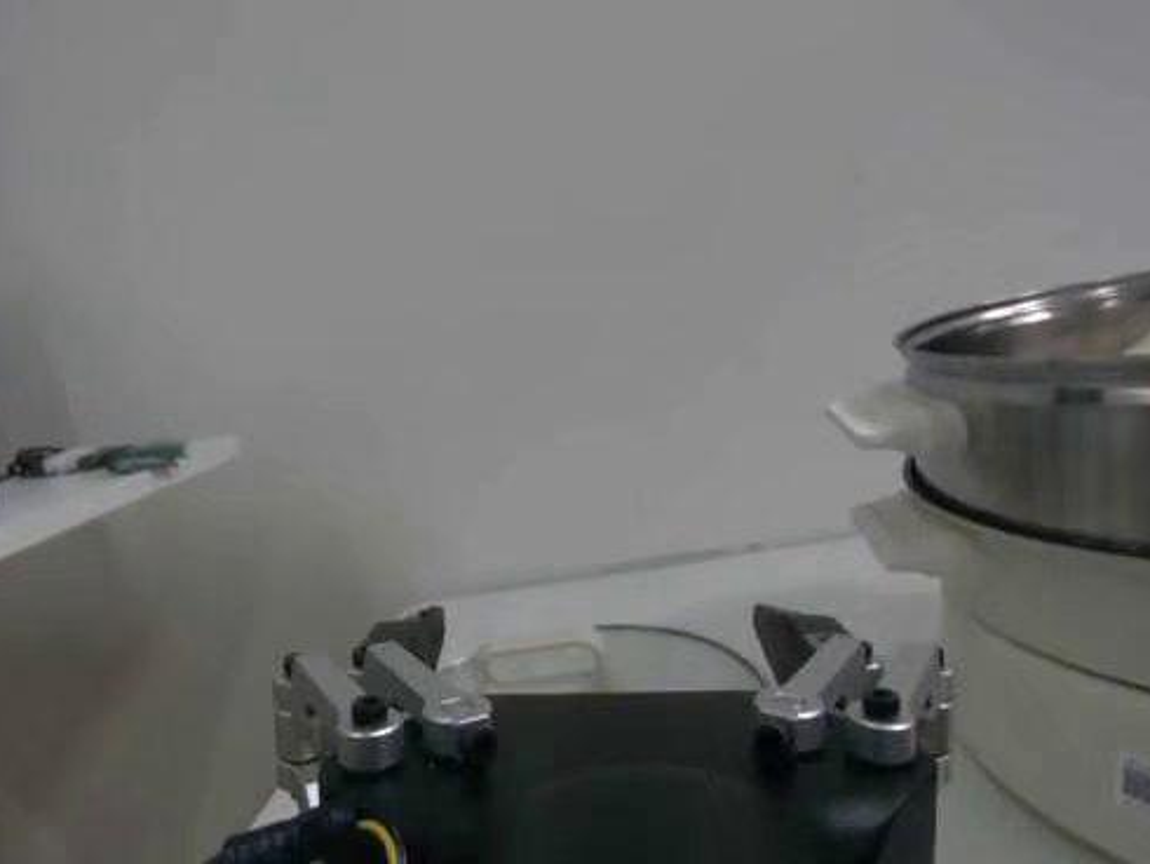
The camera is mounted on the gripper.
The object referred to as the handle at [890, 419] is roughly 64mm long.
